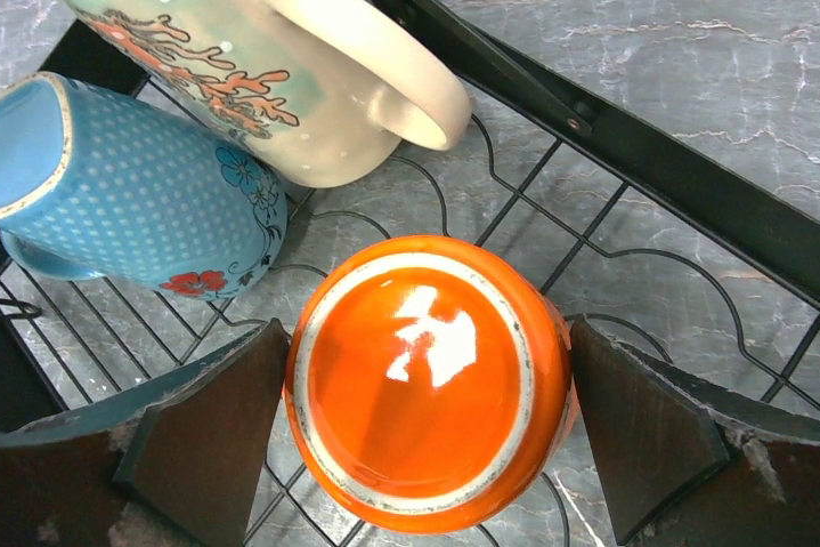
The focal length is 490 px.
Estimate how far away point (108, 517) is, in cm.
6.8
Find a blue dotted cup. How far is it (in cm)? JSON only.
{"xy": [118, 194], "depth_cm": 17.3}
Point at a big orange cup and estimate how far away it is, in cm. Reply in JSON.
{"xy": [430, 396], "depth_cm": 13.0}
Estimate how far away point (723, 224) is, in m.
0.190
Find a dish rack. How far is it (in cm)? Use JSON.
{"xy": [31, 371], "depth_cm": 27.8}
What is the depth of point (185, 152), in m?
0.196
